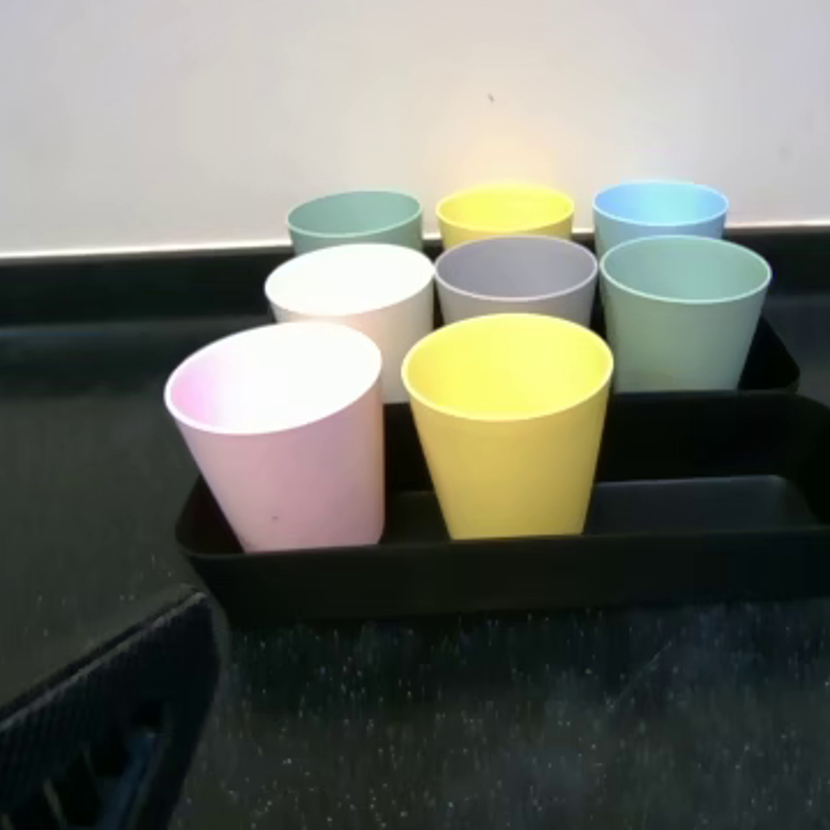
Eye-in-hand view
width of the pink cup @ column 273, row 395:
6.6 cm.
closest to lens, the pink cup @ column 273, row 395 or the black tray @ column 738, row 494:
The pink cup.
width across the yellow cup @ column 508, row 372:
6.3 cm.
